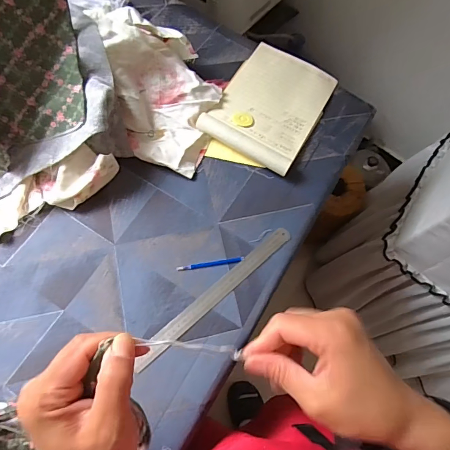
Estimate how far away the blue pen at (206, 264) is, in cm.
61.0
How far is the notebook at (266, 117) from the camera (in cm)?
71.9
